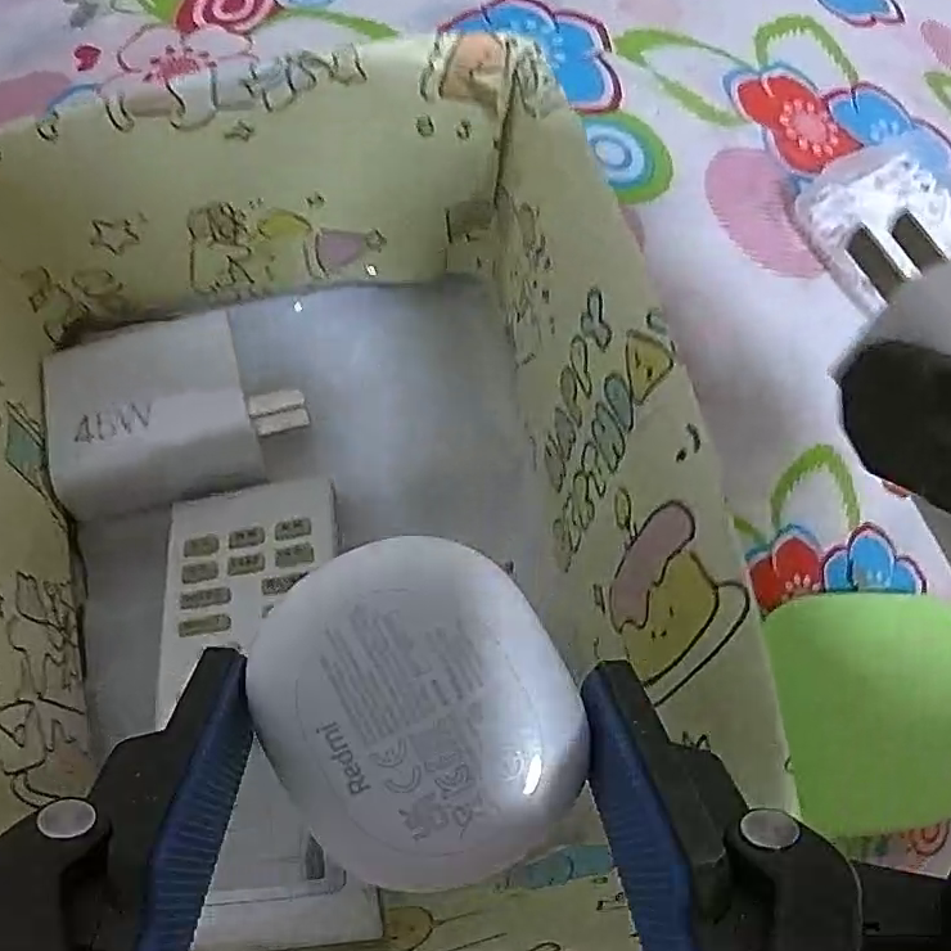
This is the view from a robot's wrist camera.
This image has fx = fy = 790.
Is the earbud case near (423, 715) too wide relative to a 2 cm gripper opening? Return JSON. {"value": true}
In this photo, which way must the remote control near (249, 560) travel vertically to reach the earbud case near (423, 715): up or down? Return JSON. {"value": "down"}
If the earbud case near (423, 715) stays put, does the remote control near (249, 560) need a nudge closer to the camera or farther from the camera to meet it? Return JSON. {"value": "closer"}
